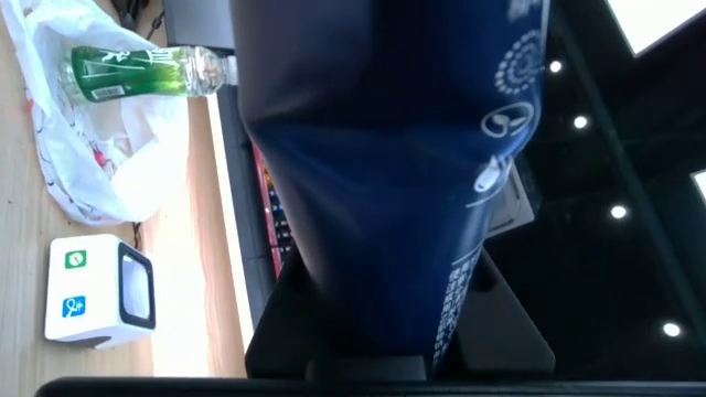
I want to know how far the surface at <66, 339> is from the camera. I need it in inches. Roughly is fine.
approximately 13 inches
I want to know how far the surface at <212, 253> is from the camera. I need it in inches. Roughly is fine.
approximately 30 inches
I want to know how far the surface at <145, 274> is from the camera. I need it in inches. Roughly is fine.
approximately 17 inches
I want to know how far the surface at <146, 160> is from the camera. I need it in inches. Roughly is fine.
approximately 24 inches
I want to know how far the surface at <24, 157> is from the camera. I need it in inches. Roughly is fine.
approximately 14 inches
I want to know how far the surface at <92, 321> is from the camera. I need it in inches. Roughly is fine.
approximately 13 inches
how far apart the surface at <145, 274> and the surface at <66, 339>
I need it in inches. Roughly is fine.
approximately 4 inches
i need the depth for the surface at <23, 184>
I need it in inches. Roughly is fine.
approximately 13 inches
